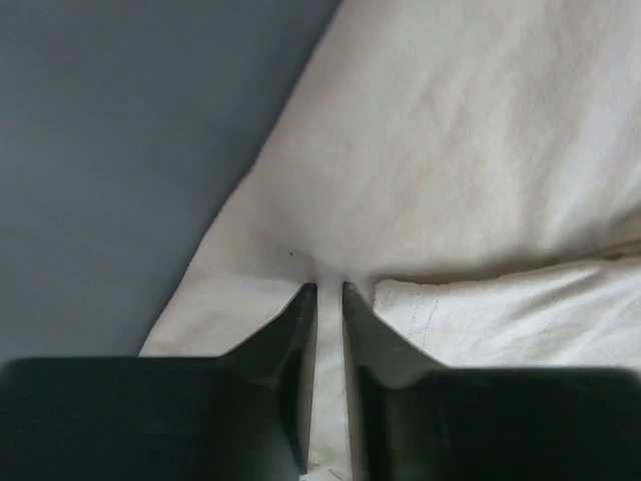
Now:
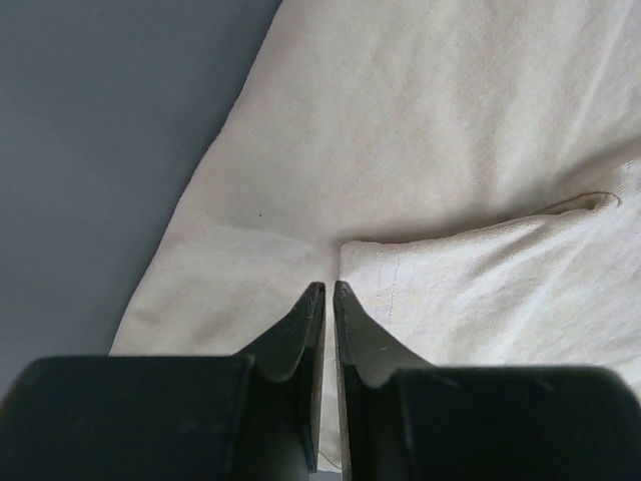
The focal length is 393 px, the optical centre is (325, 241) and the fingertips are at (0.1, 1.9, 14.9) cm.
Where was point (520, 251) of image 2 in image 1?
[567, 297]
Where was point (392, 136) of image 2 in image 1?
[436, 176]
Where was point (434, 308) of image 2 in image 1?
[468, 346]
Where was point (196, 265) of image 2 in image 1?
[220, 299]
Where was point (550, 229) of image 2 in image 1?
[604, 278]
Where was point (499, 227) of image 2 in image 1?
[546, 272]
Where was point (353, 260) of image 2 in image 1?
[387, 300]
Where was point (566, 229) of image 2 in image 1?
[621, 279]
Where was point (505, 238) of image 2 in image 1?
[552, 284]
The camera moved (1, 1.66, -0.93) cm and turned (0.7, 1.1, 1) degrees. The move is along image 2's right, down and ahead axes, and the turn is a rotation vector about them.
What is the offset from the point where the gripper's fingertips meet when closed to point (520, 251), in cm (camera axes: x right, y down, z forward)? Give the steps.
Same point in image 1: (567, 297)
Lens distortion: small
Without the rotation = (567, 297) rotated by (-0.7, -1.1, -1) degrees = (558, 297)
Disparity in y = 297 - 251 = 46 px
Pixels from centre = 297 - 241 = 56 px
Depth = (focal length * move down - pixels from centre * move ahead) / disparity = (393 * 1.66 - 56 * (-0.93)) / 46 = (652.38 - (-52.08)) / 46 = 704.46 / 46 = 15.3 cm
Right of the camera = (x - centre x) * depth / focal length = (520 - 325) * 15.3 / 393 = 7.6 cm
Down from the camera = (y - centre y) * depth / focal length = (251 - 241) * 15.3 / 393 = 0.4 cm
From the fingertips = (right, down, depth) - fingertips = (7.6, 0.4, 15.3) - (0.1, 1.9, 14.9) = (7.5, -1.5, 0.4) cm
Between the fingers? no
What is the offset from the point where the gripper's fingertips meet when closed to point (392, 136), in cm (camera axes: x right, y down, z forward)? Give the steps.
Same point in image 1: (436, 176)
Lens distortion: small
Without the rotation = (436, 176) rotated by (-0.7, -1.1, -1) degrees = (427, 179)
Disparity in y = 179 - 136 = 43 px
Pixels from centre = 179 - 241 = -62 px
Depth = (focal length * move down - pixels from centre * move ahead) / disparity = (393 * 1.66 - (-62) * (-0.93)) / 43 = (652.38 - 57.66) / 43 = 594.72 / 43 = 13.8 cm
Right of the camera = (x - centre x) * depth / focal length = (392 - 325) * 13.8 / 393 = 2.4 cm
Down from the camera = (y - centre y) * depth / focal length = (136 - 241) * 13.8 / 393 = -3.7 cm
From the fingertips = (right, down, depth) - fingertips = (2.4, -3.7, 13.8) - (0.1, 1.9, 14.9) = (2.3, -5.6, -1.1) cm
Between the fingers? no
